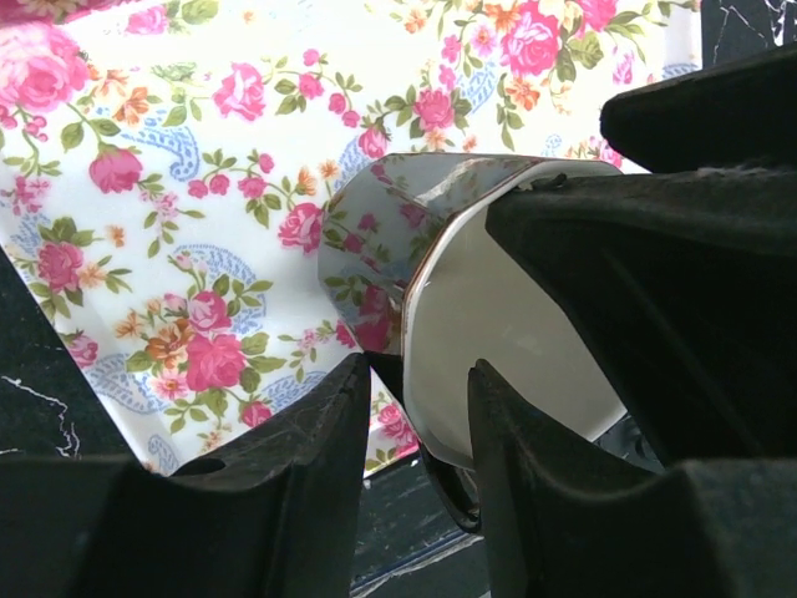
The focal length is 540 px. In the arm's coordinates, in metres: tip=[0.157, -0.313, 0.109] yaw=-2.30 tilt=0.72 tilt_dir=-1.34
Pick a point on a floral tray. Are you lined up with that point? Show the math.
Floral tray: at (155, 130)
Where the gripper would land if lowered straight down: (417, 368)
Offset right in the picture ≈ -0.056 m
Offset up in the picture ≈ 0.063 m
Picture right, in the arm's axes = (cos(yaw), sin(yaw)) = (cos(-2.30), sin(-2.30)) = (-0.666, -0.746)
Picture up, in the arm's axes = (-sin(yaw), cos(yaw)) = (0.746, -0.666)
Move = offset right × picture right + offset up × picture up = -0.056 × (-0.666, -0.746) + 0.063 × (0.746, -0.666) = (0.084, 0.000) m
Goal = tip + move = (0.157, -0.313) + (0.084, 0.000) = (0.241, -0.313) m
Length of the move = √(0.084² + 0.000²) = 0.084 m
Lined up (within 0.02 m)? 0.084 ≥ 0.02, so no
